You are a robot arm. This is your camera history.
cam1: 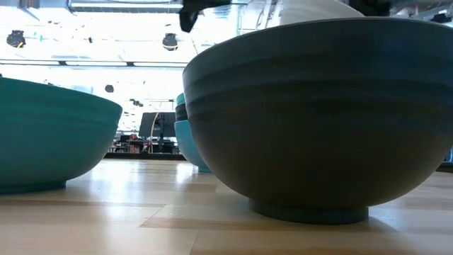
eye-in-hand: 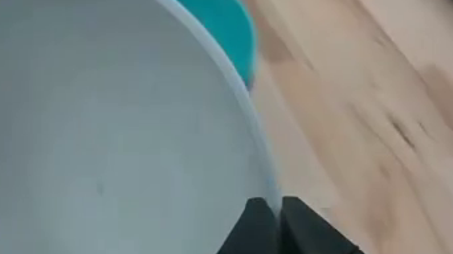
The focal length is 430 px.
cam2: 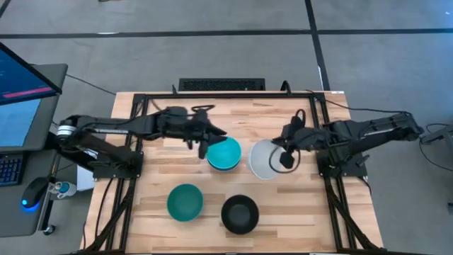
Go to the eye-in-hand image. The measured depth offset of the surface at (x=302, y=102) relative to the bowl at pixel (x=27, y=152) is 10 inches.
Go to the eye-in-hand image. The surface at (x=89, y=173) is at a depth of 6 inches.
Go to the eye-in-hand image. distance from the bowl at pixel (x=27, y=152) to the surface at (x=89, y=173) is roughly 1 inch
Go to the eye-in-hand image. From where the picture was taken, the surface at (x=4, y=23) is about 5 inches away.
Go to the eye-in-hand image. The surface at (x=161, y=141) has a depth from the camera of 5 inches.
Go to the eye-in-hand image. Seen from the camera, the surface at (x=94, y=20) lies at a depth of 5 inches.
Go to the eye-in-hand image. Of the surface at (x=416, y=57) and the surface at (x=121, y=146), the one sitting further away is the surface at (x=416, y=57).
